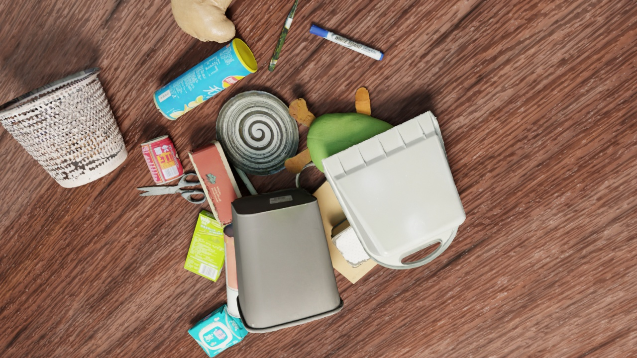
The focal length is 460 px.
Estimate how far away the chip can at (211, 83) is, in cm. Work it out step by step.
Edges: (159, 111), (251, 50)
True span across the view ≈ 21.9 cm
Span in the image = √((251 - 159)² + (111 - 50)²) = 110 px
Depth = focal length × true span / span in the image = 460 × 21.9 / 110 = 91.6 cm
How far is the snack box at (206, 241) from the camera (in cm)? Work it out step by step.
Edges: (211, 213), (194, 273)
True span across the view ≈ 14.5 cm
Span in the image = √((211 - 194)² + (273 - 213)²) = 62 px
Depth = focal length × true span / span in the image = 460 × 14.5 / 62 = 107.6 cm
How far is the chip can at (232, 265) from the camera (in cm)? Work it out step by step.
Edges: (227, 224), (234, 317)
True span across the view ≈ 21.0 cm
Span in the image = √((234 - 227)² + (317 - 224)²) = 93 px
Depth = focal length × true span / span in the image = 460 × 21.0 / 93 = 103.9 cm
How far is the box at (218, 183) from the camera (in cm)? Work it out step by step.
Edges: (201, 147), (231, 221)
True span across the view ≈ 16.9 cm
Span in the image = √((231 - 201)² + (221 - 147)²) = 80 px
Depth = focal length × true span / span in the image = 460 × 16.9 / 80 = 97.2 cm
